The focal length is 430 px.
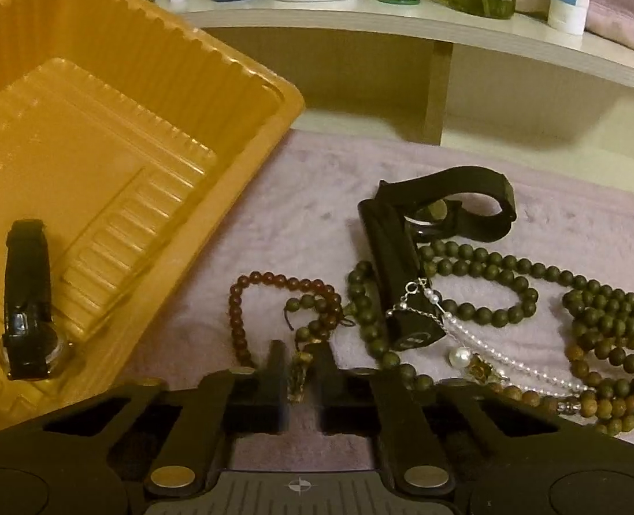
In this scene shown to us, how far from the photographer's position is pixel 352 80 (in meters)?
0.352

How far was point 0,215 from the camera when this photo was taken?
18.7cm

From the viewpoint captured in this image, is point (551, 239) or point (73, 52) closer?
point (551, 239)

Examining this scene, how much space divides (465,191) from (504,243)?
0.125 feet

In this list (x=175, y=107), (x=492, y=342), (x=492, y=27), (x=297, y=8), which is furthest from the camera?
(x=175, y=107)

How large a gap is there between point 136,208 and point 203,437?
19.5 centimetres

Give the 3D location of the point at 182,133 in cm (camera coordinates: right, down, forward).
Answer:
(-9.3, -8.6, 28.0)

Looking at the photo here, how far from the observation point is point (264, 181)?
0.866 ft

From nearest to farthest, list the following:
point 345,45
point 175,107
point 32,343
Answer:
point 32,343, point 175,107, point 345,45

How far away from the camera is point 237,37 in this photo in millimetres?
335

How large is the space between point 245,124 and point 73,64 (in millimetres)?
144

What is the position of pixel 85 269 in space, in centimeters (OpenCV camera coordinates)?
(-11.7, 0.6, 19.6)

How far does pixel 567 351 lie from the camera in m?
0.168

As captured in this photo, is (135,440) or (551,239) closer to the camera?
(135,440)

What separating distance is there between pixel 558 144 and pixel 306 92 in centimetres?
22.8

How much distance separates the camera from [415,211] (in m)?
0.225

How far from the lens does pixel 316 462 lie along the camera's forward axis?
141mm

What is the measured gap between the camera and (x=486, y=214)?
22.9 cm

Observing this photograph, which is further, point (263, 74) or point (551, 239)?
point (263, 74)

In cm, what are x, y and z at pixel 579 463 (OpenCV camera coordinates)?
(4.2, 3.3, 5.4)

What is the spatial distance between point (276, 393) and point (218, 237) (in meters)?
0.150

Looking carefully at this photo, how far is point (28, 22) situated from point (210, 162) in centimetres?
16.9

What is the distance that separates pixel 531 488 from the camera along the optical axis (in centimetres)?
5.0
